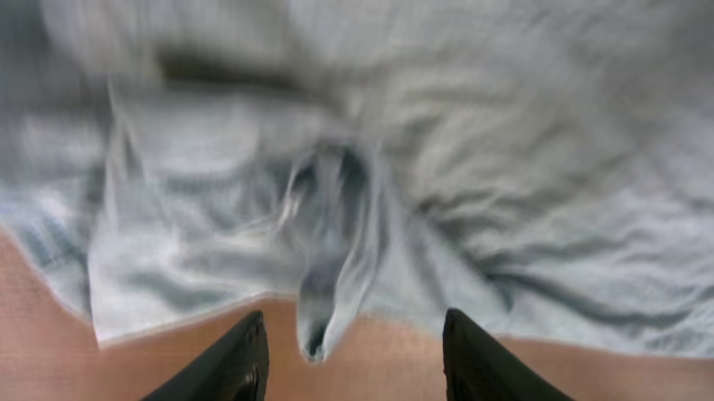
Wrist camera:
- What distance separates the point at <134, 94> from the camera? Tell me briefly.
- It's roughly 112 mm from the lens.
- How much distance separates the camera from the point at <344, 384>? Tell me briefly.
- That's 198 mm.
- Give me the direct distance from the point at <486, 117> to the point at <134, 94>. Tell me briefly.
- I'd say 132 mm.
- Find the distance between the point at <546, 248> and the camera. Tell me briefly.
- Roughly 197 mm.
- Any idea how far the point at <344, 384> is from the point at <256, 286>? Tell me briefly.
- Around 90 mm, point to point.
- From the camera, how far is the point at <426, 369>? Tell me briefly.
- 211 mm from the camera.
- From the camera, how far is the point at <256, 286>? Tell me briefly.
- It's about 148 mm away.
